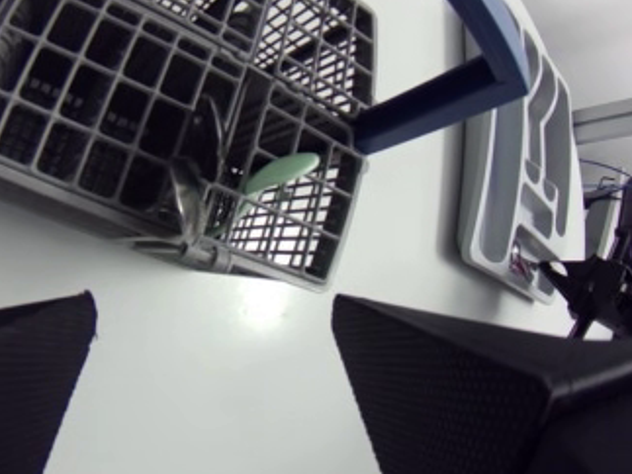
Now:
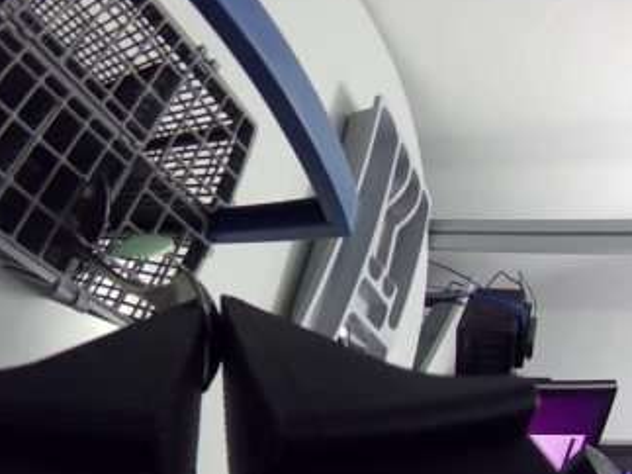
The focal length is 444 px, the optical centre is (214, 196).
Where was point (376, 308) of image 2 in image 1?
[541, 215]
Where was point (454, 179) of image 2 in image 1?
[580, 63]
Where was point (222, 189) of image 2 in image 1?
[358, 91]
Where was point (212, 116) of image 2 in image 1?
[320, 17]
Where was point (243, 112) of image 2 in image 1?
[354, 1]
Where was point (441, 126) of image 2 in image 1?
[551, 9]
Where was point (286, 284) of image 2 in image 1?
[447, 206]
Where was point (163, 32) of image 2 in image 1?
out of view
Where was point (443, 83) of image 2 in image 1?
out of view
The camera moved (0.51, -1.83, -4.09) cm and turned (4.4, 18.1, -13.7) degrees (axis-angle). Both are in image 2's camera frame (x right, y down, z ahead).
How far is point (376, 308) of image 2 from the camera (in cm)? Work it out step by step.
Same point in image 1: (541, 215)
Lens distortion: too large to triangulate
Depth: about 63.4 cm
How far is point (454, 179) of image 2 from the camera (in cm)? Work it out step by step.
Same point in image 1: (580, 63)
Lens distortion: too large to triangulate
Depth: about 110.9 cm
